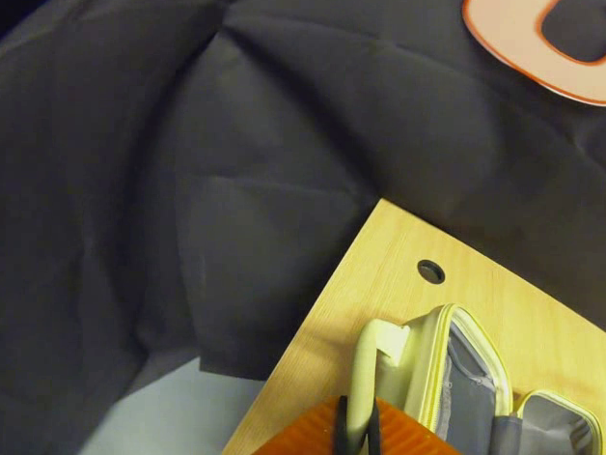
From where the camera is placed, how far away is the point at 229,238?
709 millimetres

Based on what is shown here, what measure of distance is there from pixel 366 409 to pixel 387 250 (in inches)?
16.54

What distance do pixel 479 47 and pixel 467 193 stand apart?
0.288 metres

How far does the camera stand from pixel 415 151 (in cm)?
48.7

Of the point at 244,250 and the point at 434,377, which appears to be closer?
the point at 434,377

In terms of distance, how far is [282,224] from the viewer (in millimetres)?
693

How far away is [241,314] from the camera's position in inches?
33.34

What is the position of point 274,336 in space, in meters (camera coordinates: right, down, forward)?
(-0.098, 0.380, 0.906)

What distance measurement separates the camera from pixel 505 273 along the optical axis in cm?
55.7

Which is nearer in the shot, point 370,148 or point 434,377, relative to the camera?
point 434,377

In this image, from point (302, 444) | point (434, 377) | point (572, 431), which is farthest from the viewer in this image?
point (572, 431)

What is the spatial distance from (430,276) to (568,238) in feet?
0.908

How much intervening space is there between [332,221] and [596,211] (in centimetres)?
53.6

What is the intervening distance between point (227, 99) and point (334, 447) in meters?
0.581

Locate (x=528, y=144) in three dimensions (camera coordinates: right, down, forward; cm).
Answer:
(32.2, -15.7, 35.6)

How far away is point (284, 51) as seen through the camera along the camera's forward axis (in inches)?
17.49

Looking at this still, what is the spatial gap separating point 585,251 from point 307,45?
63.0 centimetres

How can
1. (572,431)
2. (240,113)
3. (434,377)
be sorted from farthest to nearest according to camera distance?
1. (240,113)
2. (572,431)
3. (434,377)

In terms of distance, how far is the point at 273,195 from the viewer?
0.653m

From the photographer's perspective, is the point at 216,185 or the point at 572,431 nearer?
the point at 572,431

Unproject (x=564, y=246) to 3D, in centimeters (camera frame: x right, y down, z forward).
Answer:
(46.8, 2.1, 41.3)

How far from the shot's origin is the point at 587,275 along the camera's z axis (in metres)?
0.397

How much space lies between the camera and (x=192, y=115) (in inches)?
21.43
